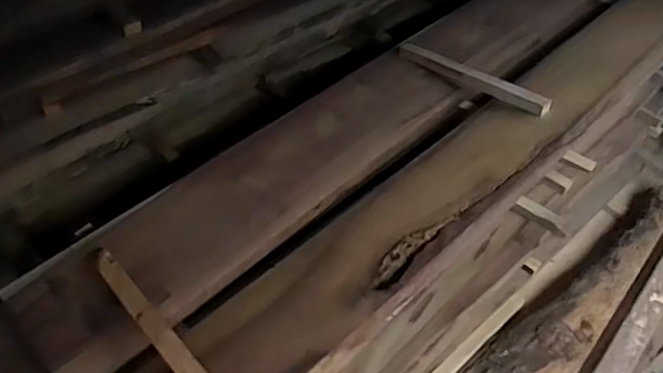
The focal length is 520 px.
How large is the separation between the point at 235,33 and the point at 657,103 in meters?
1.393

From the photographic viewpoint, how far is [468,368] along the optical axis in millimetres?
1228

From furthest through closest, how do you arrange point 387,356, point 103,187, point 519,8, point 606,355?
point 519,8, point 103,187, point 387,356, point 606,355

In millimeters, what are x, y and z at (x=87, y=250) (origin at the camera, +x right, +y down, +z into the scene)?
(-406, 106, 853)

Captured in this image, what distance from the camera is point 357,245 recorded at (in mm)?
866

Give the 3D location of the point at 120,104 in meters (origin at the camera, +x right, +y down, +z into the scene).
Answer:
(-0.432, -0.168, 1.037)

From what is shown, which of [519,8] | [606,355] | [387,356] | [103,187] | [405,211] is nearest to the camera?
[606,355]

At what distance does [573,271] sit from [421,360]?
62.2cm

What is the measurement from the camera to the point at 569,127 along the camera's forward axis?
1025 millimetres

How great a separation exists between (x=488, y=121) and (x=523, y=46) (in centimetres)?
33.0

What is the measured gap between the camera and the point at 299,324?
0.756 meters

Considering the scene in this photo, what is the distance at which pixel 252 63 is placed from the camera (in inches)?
50.48

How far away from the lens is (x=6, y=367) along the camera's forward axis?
0.817m

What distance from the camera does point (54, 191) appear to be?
1.085 m

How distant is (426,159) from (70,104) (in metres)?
0.708

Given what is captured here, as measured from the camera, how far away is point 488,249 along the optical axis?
3.897 feet

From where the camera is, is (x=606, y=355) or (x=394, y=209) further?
(x=394, y=209)

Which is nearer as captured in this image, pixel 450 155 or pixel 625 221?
pixel 450 155

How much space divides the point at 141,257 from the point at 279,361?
0.305m

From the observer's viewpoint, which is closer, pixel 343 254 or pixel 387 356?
pixel 343 254

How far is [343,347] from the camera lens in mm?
721

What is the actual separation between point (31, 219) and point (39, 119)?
0.865 feet

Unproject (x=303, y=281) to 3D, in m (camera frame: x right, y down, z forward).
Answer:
(-0.045, 0.150, 0.830)
